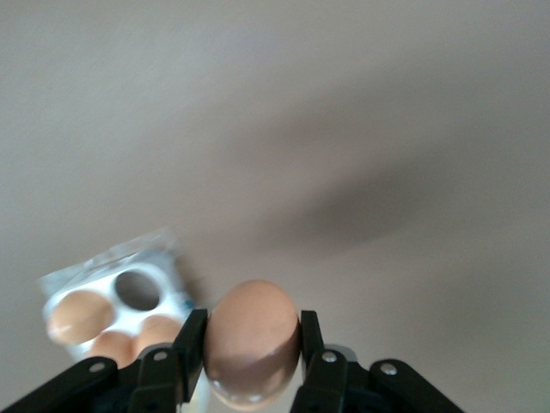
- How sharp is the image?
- The image is soft and somewhat blurry, especially in the background.
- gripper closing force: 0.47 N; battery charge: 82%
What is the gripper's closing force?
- The gripper's closing force is 0.47 N.
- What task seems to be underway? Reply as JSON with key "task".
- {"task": "moving an egg with a gripper"}
- Give the depth of the spot at pixel (510, 138) relative to the camera. Use a full sentence.
- The spot at pixel (510, 138) lies at roughly 27.4 cm from the camera.
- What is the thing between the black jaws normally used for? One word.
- Eating
- distance from camera to the spot at pixel (391, 335)? Use a full sentence.
- The distance from the camera to the spot at pixel (391, 335) is 33.1 cm.
- Depth of the smooth tan-brown egg at (253, 340) from the viewer? Use a full sentence.
- The estimated depth of the smooth tan-brown egg at (253, 340) from the camera is 12.8 cm.
